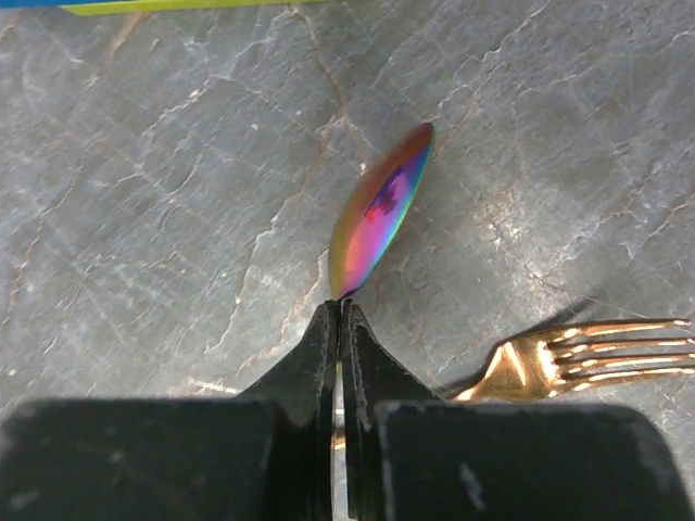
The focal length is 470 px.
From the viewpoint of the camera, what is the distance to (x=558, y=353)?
152 mm

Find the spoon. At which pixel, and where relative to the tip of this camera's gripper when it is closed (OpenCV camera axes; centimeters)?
[379, 212], offset (1.1, -3.0, -2.3)

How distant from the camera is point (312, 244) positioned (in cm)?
15.7

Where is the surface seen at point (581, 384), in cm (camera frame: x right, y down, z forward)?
(7.7, 4.1, 15.4)

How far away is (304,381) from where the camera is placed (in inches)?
3.40

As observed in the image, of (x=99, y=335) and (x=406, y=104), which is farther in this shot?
(x=99, y=335)

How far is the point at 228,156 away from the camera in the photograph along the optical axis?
0.15 meters

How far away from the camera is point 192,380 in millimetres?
176

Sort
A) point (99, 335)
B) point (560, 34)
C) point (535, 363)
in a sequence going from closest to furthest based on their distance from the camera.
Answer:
1. point (560, 34)
2. point (535, 363)
3. point (99, 335)

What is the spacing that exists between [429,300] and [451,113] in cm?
5.9

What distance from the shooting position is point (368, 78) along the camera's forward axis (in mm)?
143

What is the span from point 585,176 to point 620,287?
37 mm

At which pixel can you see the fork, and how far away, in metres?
(583,352), 0.151 metres

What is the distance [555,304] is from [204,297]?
0.12 meters

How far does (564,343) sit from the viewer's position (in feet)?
0.50

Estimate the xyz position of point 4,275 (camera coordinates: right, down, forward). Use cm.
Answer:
(-13.0, 0.6, 17.7)

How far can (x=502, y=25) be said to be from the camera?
13.4cm

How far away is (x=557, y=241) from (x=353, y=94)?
0.08m

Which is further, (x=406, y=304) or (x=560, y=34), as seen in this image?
(x=406, y=304)
